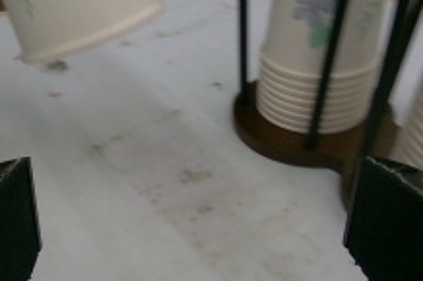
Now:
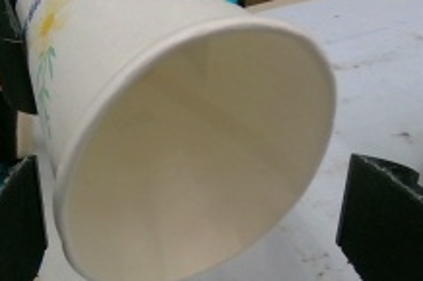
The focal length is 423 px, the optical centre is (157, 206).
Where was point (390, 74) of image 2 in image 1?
[205, 37]
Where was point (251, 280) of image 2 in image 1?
[98, 216]
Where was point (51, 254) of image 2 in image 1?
out of view
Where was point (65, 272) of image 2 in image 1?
out of view
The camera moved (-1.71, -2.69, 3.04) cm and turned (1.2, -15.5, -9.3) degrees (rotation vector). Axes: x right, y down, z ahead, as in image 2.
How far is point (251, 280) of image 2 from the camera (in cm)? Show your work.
Same point in image 1: (98, 216)
Lens distortion: small
Corrected for the turn = (98, 216) rotated by (-1.2, 15.5, 9.3) degrees = (211, 225)
Shift in y = 225 - 280 = -55 px
Pixels from centre = 225 - 206 = 19 px
Depth = (focal length * move down - pixels from centre * move ahead) / shift = (423 * (-2.69) - 19 * 3.04) / (-55) = (-1137.87 - 57.76) / (-55) = -1195.63 / (-55) = 21.7 cm
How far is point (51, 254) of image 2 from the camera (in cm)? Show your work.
Same point in image 1: out of view, so can't triangulate
Estimated depth ~ 25.5 cm
